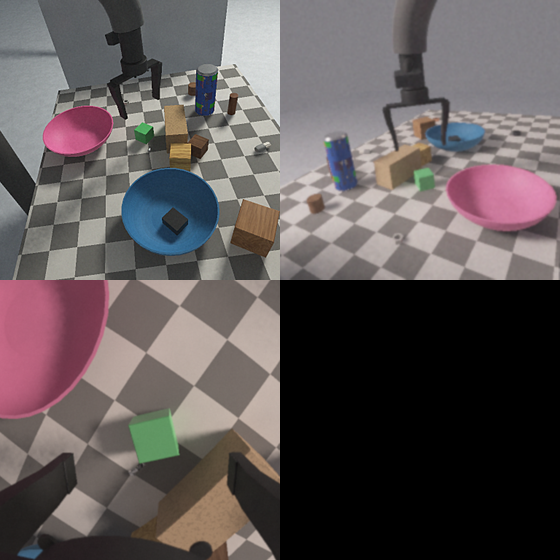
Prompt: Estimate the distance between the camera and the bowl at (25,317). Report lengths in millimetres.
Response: 231 mm.

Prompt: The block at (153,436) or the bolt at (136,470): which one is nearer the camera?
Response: The block.

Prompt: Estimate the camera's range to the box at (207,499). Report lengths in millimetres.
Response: 188 mm.

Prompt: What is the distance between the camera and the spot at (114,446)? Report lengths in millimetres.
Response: 254 mm.

